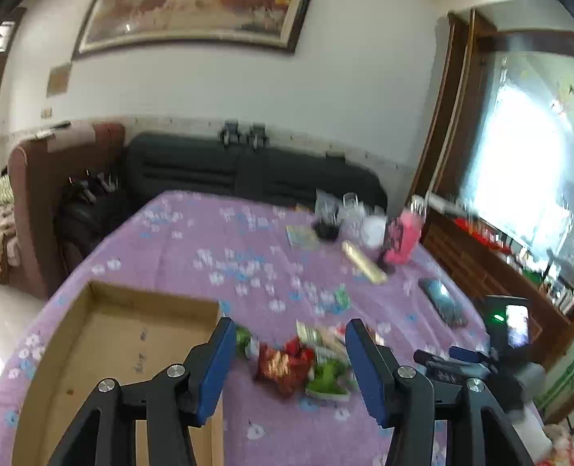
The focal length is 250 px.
Which one's further back, the spot at (194, 78) or the spot at (93, 245)? Answer: spot at (194, 78)
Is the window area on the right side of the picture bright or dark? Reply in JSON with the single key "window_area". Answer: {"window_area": "bright"}
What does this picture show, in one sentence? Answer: It shows a bed with a patterned purple cover, an open box at the left and a group of small colourful objects in the middle, with dark gripper parts in the foreground.
The cardboard box @ (92, 367) is how far from the camera in centimeters? No need to be exact. Number only. Answer: 19
Any idea how far the spot at (194, 78) is from the cardboard box @ (92, 367) in centimeters? No need to be exact. Number only. Answer: 181
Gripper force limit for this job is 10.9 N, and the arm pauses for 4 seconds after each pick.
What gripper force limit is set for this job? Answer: The gripper force limit is 10.9 N.
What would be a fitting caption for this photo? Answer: A gripper reaches over a bed scattered with small, colourful items.
